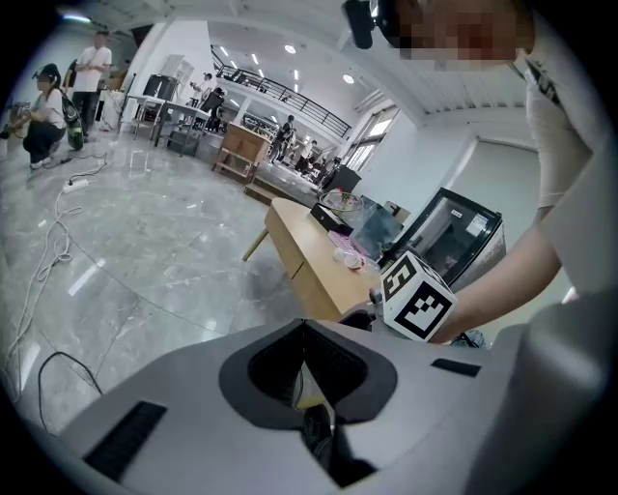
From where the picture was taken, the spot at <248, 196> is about 178.8 centimeters away.
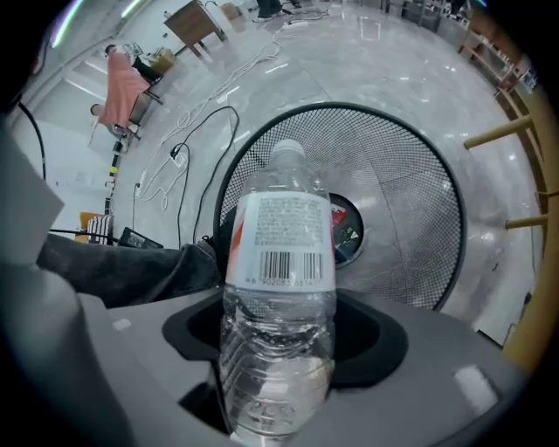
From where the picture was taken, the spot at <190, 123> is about 57.1 centimeters away.
